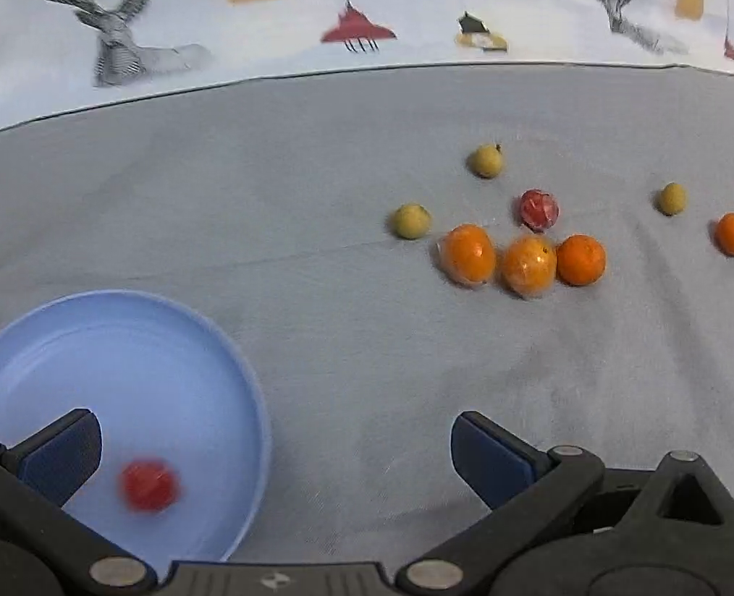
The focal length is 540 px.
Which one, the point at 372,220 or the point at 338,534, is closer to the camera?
the point at 338,534

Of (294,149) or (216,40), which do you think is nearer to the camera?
(294,149)

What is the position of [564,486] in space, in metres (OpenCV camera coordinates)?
(0.036, 0.033, 0.086)

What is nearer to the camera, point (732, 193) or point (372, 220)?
point (372, 220)

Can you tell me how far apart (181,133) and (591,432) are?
0.392 m

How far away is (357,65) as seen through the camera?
0.496 m

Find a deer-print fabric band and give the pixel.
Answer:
(122,20)

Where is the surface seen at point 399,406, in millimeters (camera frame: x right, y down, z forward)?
(20, 63, 314)

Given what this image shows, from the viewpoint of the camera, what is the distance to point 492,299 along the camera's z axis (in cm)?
36.3

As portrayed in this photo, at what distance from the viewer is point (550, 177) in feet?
1.430

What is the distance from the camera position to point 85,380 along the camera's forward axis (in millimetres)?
294

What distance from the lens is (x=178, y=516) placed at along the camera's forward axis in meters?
0.260

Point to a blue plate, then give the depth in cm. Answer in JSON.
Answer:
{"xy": [180, 324], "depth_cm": 30.9}

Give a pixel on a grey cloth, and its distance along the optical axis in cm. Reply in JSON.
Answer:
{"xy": [224, 237], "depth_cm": 37.1}

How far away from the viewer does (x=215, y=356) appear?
0.992 ft

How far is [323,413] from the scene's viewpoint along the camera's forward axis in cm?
30.7

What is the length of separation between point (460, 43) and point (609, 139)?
0.622 ft

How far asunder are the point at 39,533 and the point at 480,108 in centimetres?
49.1

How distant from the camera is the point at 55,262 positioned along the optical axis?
34.0 centimetres

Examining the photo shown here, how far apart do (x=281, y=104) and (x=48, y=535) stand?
44.8 centimetres
